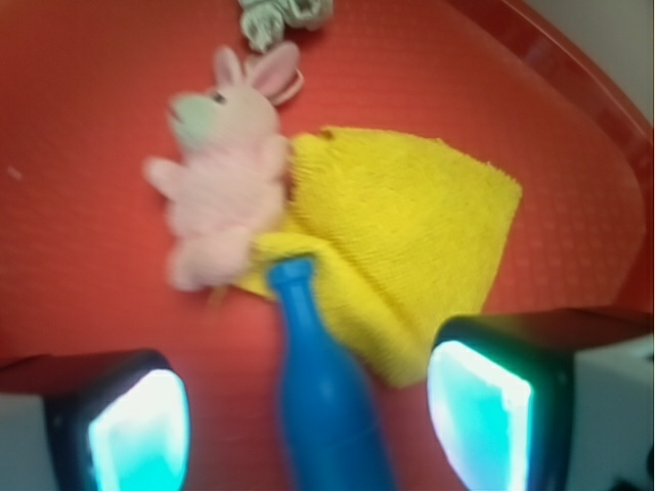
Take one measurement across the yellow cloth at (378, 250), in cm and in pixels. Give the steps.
Actual size ≈ 8.1 cm
Opposite edges: (343, 343), (421, 138)
Size in pixels = √((421 - 343)² + (343 - 138)²) = 219 px
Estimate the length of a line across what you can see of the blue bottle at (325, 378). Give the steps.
Actual size ≈ 2.7 cm
Opposite edges: (281, 390), (361, 369)
Size in pixels = √((361 - 281)² + (390 - 369)²) = 83 px
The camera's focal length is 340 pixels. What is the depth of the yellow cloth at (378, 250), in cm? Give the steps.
Depth = focal length × actual size / size in pixels = 340 × 8.1 / 219 = 12.6 cm
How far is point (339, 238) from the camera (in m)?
0.115
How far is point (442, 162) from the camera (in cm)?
12.6
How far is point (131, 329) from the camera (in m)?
0.129
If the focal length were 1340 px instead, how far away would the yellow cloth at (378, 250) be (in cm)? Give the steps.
Depth = focal length × actual size / size in pixels = 1340 × 8.1 / 219 = 49.6 cm
